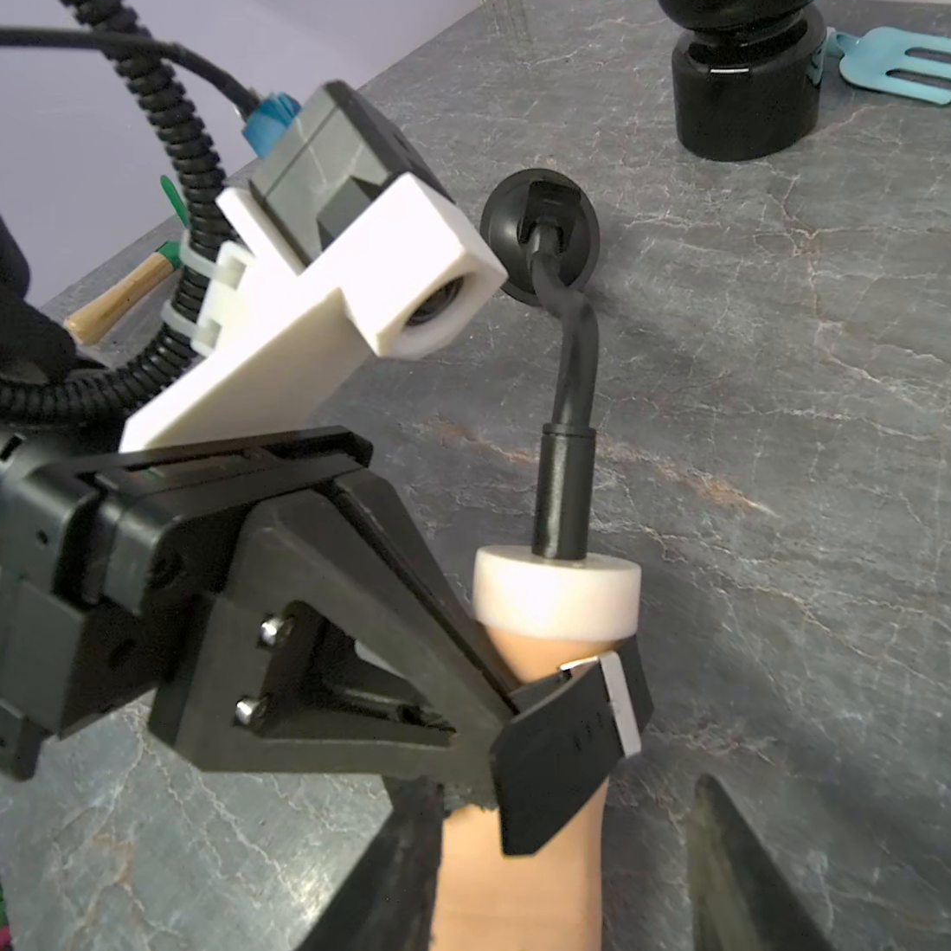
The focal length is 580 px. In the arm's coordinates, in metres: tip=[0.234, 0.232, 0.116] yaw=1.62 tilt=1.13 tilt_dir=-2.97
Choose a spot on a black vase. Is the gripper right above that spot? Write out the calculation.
Black vase: at (747, 64)
Going straight down, the gripper lands at: (645, 886)
Gap right in the image: about 0.096 m
Gap up in the image: about 0.372 m
Image right, in the arm's axes = (cos(yaw), sin(yaw)) = (cos(1.62), sin(1.62)) = (-0.049, 0.999)
Image up, in the arm's axes = (-sin(yaw), cos(yaw)) = (-0.999, -0.049)
Move = gap right * image right + gap up * image up = 0.096 * (-0.049, 0.999) + 0.372 * (-0.999, -0.049) = (-0.376, 0.078) m
Target = tip + move = (0.234, 0.232) + (-0.376, 0.078) = (-0.142, 0.310) m
Distance to move = sqrt((-0.376)^2 + 0.078^2) = 0.384 m
Lined up (within 0.02 m)? 0.384 >= 0.02, so no
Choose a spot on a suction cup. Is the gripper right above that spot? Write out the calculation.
Suction cup: at (533, 198)
Going straight down, the gripper lands at: (645, 886)
Gap right in the image: about -0.025 m
Gap up in the image: about 0.255 m
Image right, in the arm's axes = (cos(yaw), sin(yaw)) = (cos(1.62), sin(1.62)) = (-0.049, 0.999)
Image up, in the arm's axes = (-sin(yaw), cos(yaw)) = (-0.999, -0.049)
Move = gap right * image right + gap up * image up = -0.025 * (-0.049, 0.999) + 0.255 * (-0.999, -0.049) = (-0.254, -0.037) m
Target = tip + move = (0.234, 0.232) + (-0.254, -0.037) = (-0.020, 0.195) m
Distance to move = sqrt((-0.254)^2 + (-0.037)^2) = 0.257 m
Lined up (within 0.02 m)? 0.257 >= 0.02, so no
